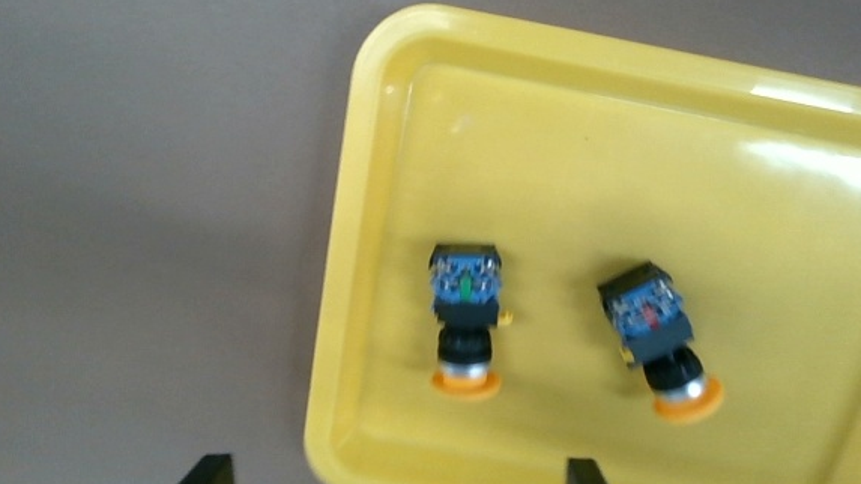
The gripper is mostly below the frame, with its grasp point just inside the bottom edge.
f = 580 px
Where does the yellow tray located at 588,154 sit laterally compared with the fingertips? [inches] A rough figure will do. Lining my fingers up with the yellow tray located at 588,154 takes a sideways move of 3 inches to the right.
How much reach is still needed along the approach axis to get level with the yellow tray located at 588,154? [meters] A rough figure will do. Projected onto the approach axis, the distance from the fingertips to the yellow tray located at 588,154 comes to 0.15 meters.
